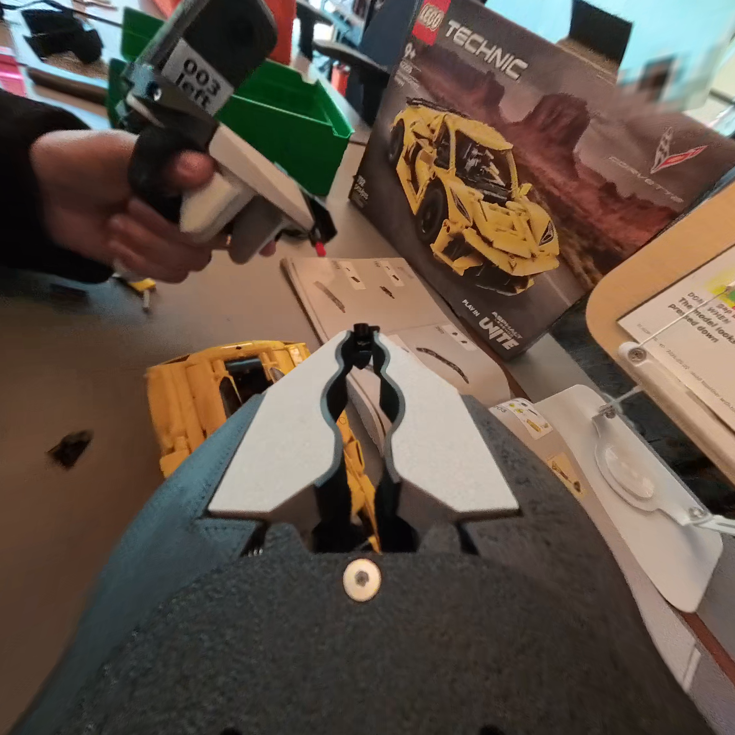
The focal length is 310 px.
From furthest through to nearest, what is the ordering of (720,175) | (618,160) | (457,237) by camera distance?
(457,237) > (618,160) > (720,175)

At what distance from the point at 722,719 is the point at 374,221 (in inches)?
25.04

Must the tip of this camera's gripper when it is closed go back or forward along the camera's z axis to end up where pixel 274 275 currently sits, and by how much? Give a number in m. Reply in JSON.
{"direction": "forward", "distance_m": 0.210}

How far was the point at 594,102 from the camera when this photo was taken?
282 millimetres

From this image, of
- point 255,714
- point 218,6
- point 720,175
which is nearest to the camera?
point 255,714

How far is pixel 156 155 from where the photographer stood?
0.509ft

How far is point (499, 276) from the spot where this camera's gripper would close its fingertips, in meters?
0.30

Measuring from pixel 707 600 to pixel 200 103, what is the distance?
0.62 m

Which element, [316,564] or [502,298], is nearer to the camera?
[316,564]

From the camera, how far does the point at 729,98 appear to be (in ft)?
8.81

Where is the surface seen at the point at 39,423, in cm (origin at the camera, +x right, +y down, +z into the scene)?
(-21.4, 3.7, 20.1)

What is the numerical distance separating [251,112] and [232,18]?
0.741ft

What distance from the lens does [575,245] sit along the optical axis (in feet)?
1.06

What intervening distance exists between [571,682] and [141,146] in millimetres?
237

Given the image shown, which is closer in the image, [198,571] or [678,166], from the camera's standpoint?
[198,571]

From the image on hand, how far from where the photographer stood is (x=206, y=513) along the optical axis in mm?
63

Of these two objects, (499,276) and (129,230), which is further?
(499,276)

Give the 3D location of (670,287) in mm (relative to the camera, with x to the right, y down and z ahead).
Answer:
(255, -67, 260)

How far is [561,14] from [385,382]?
5.08 m

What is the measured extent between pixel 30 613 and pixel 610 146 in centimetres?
52.5

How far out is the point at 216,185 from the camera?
0.16 metres

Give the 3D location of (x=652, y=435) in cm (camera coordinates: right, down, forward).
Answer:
(157.3, 37.2, 170.0)

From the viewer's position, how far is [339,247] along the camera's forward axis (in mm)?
443

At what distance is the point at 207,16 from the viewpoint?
0.19 meters

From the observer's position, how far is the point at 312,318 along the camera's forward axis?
33.7 centimetres

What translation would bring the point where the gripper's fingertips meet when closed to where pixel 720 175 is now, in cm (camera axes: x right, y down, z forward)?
(28.0, -13.7, 9.2)

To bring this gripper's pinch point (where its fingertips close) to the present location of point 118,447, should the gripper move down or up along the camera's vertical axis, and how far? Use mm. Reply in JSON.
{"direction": "down", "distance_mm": 69}
